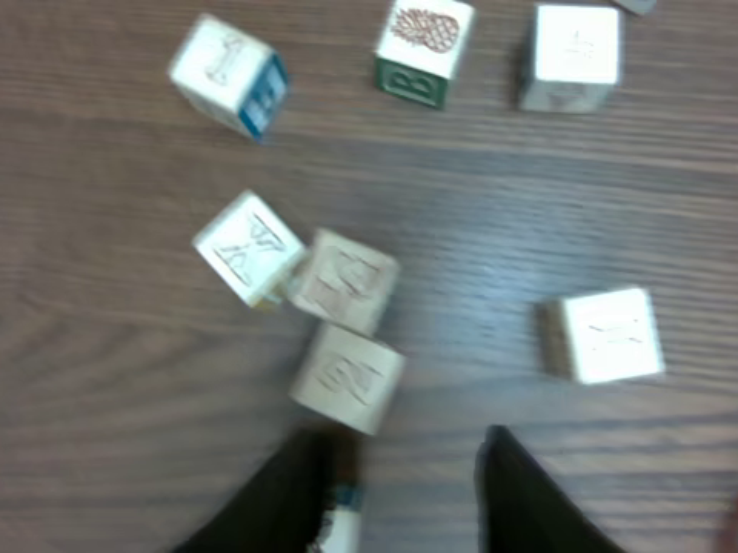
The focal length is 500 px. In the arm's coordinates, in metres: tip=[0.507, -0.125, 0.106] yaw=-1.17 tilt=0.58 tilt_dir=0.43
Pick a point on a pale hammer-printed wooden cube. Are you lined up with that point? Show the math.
Pale hammer-printed wooden cube: at (226, 68)
Spot straight below the gripper: (388, 402)
Error right in the picture ≈ -0.062 m
Error up in the picture ≈ 0.124 m
Picture right, in the arm's axes = (cos(yaw), sin(yaw)) = (cos(-1.17), sin(-1.17)) = (0.390, -0.921)
Picture up, in the arm's axes = (-sin(yaw), cos(yaw)) = (0.921, 0.390)
Move = error right * picture right + error up * picture up = -0.062 * (0.390, -0.921) + 0.124 * (0.921, 0.390) = (0.090, 0.105) m
New position = tip + move = (0.507, -0.125) + (0.090, 0.105) = (0.597, -0.020) m
Length of the move = sqrt(0.090^2 + 0.105^2) = 0.138 m
Lined up (within 0.02 m)? 0.138 >= 0.02, so no
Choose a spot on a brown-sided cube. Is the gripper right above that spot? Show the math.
Brown-sided cube: at (346, 383)
Spot straight below the gripper: (388, 402)
Error right in the picture ≈ -0.014 m
Error up in the picture ≈ 0.007 m
Picture right, in the arm's axes = (cos(yaw), sin(yaw)) = (cos(-1.17), sin(-1.17)) = (0.390, -0.921)
Picture up, in the arm's axes = (-sin(yaw), cos(yaw)) = (0.921, 0.390)
Move = error right * picture right + error up * picture up = -0.014 * (0.390, -0.921) + 0.007 * (0.921, 0.390) = (0.001, 0.016) m
New position = tip + move = (0.507, -0.125) + (0.001, 0.016) = (0.508, -0.109) m
Length of the move = sqrt(0.001^2 + 0.016^2) = 0.016 m
Lined up (within 0.02 m)? 0.016 < 0.02, so yes
